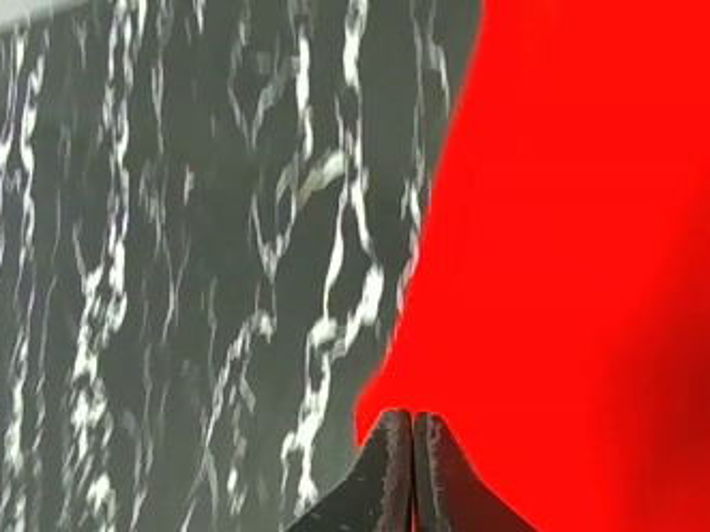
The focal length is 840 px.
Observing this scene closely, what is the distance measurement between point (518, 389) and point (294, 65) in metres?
0.250

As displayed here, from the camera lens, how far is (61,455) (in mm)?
557

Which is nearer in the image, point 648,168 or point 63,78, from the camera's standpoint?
point 648,168

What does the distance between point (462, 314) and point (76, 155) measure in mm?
417

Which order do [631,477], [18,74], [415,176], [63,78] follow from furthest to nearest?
[18,74] → [63,78] → [415,176] → [631,477]

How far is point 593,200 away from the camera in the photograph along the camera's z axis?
0.677 ft

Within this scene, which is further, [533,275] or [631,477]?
[533,275]

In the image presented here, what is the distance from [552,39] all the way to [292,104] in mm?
207

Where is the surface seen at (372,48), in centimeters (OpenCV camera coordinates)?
(0.8, -9.5, 37.5)

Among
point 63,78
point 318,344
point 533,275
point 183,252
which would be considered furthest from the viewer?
point 63,78

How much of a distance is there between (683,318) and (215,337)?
298 mm

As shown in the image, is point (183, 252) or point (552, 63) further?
point (183, 252)

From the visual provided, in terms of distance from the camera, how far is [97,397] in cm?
52.7

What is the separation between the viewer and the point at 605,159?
0.206m

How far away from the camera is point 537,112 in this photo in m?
0.222

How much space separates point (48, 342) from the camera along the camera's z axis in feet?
1.912

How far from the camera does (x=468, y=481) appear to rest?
0.344 ft

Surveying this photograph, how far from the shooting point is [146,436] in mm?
483

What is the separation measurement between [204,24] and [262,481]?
9.80 inches

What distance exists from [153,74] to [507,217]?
1.126 ft

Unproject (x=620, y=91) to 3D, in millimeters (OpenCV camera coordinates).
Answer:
(66, -43, 206)

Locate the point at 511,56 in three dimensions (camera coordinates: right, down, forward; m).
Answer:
(0.043, -0.057, 0.229)

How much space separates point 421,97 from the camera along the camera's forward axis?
1.150ft
